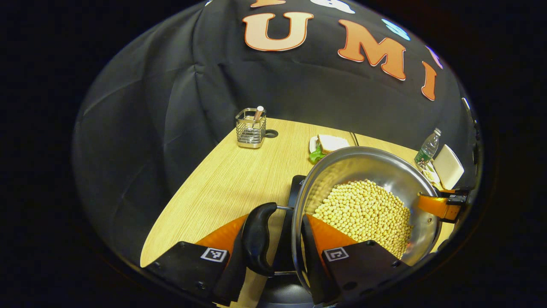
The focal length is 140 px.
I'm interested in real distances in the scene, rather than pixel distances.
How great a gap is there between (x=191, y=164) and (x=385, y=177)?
0.757 meters

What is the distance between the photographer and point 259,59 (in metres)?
0.427

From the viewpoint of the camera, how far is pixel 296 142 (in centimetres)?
45.6

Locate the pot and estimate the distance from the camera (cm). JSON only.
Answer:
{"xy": [363, 165], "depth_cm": 20.0}

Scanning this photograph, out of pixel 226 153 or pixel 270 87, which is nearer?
pixel 226 153

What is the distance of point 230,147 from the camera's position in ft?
1.317

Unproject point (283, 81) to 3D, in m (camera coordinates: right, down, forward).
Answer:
(0.041, -0.348, 0.484)

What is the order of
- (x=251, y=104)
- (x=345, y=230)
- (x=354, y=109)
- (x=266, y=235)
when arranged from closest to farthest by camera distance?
(x=266, y=235) → (x=345, y=230) → (x=354, y=109) → (x=251, y=104)

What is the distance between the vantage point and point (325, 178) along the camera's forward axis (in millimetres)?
185

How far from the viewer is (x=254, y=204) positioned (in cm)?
25.4

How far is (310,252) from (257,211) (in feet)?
0.237

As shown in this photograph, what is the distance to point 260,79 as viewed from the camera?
1.633 ft

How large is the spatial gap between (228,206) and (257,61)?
23.39 inches

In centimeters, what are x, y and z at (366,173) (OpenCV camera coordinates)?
(17.2, 3.8, 20.6)

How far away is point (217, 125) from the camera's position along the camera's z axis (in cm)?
64.8

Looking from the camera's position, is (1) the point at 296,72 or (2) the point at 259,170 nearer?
(2) the point at 259,170

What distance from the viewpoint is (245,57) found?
426mm

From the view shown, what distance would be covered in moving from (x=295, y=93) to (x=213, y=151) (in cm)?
41.4
